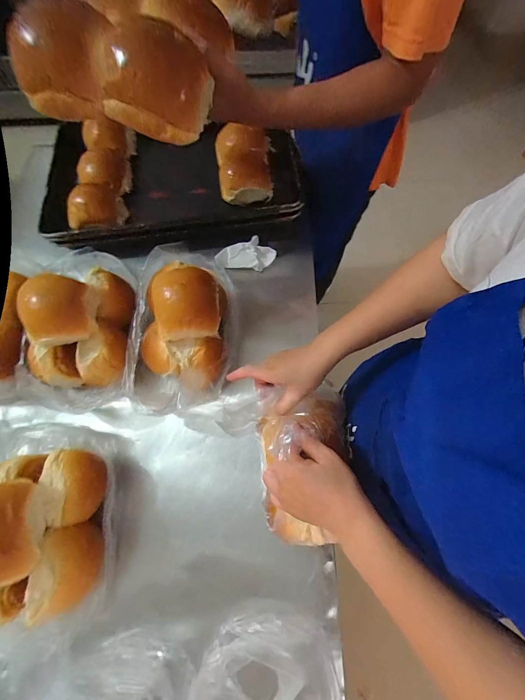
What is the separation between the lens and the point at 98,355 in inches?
22.41

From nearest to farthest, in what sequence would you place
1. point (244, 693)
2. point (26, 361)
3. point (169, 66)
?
point (169, 66) < point (244, 693) < point (26, 361)

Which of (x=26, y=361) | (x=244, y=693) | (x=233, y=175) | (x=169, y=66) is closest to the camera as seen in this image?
(x=169, y=66)

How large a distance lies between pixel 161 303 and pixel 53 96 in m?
0.28

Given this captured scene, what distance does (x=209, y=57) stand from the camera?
376mm

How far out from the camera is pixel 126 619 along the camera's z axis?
55.0 centimetres

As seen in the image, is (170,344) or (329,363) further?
(170,344)

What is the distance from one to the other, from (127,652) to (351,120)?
945 millimetres

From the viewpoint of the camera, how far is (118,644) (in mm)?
493

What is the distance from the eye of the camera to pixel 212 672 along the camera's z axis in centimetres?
42.3

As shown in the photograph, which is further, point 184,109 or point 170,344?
point 170,344

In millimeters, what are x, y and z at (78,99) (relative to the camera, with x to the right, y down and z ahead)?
(-220, -300, 362)

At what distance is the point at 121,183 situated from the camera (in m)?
0.77

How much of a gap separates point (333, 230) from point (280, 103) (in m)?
0.47

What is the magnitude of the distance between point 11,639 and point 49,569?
0.513 feet

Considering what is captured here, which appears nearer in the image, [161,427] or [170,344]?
[170,344]

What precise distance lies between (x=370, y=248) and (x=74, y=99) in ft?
5.69

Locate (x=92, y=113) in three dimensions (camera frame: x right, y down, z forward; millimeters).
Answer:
(-211, -294, 377)

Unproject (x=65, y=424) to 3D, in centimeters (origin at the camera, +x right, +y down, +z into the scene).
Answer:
(-37.0, 14.0, 58.3)

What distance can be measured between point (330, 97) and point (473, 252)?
365 millimetres

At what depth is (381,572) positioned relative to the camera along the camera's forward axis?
11.38 inches

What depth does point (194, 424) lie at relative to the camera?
24.12 inches

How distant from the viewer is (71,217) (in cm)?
69.4
